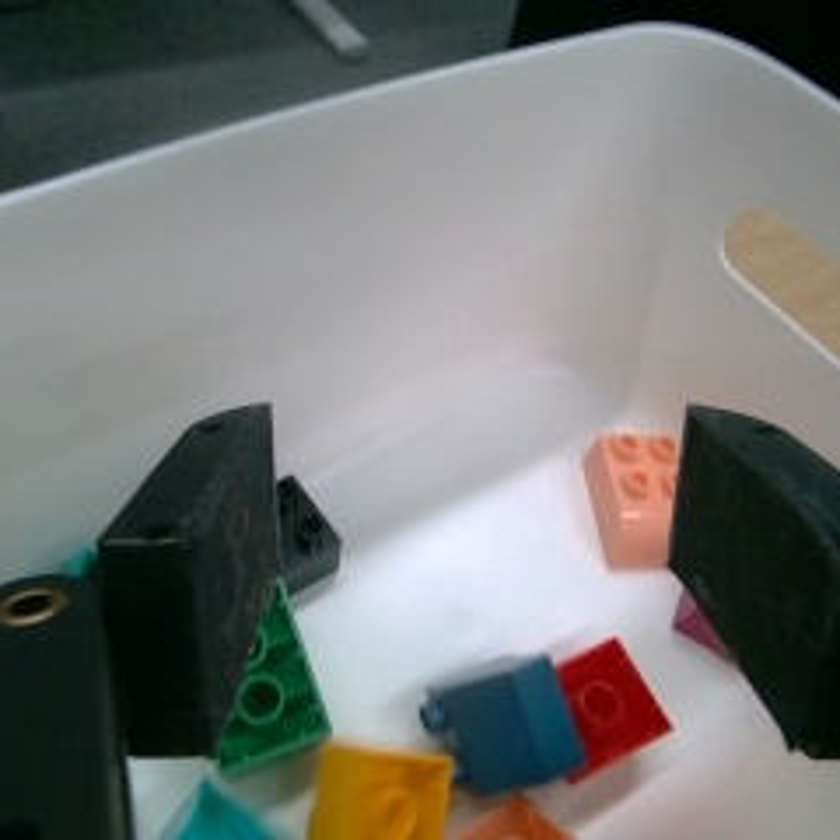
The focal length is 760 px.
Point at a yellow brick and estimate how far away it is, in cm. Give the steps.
Location: (379, 796)
Opposite edges: (316, 791), (453, 791)
Size in pixels = 453 - 316 = 137 px
True size ~ 3.6 cm
Distance from the camera = focal length * true size / size in pixels = 760 * 3.6 / 137 = 20.0 cm
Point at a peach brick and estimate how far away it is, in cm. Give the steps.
Location: (631, 495)
Opposite edges: (631, 432), (631, 568)
Size in pixels = 568 - 432 = 136 px
True size ~ 5.1 cm
Distance from the camera = focal length * true size / size in pixels = 760 * 5.1 / 136 = 28.5 cm
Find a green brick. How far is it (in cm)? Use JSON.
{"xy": [274, 691], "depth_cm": 21.3}
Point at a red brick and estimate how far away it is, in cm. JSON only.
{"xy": [610, 698], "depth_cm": 22.3}
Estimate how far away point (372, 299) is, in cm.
23.5
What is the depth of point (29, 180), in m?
1.255
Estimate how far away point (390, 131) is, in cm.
18.8
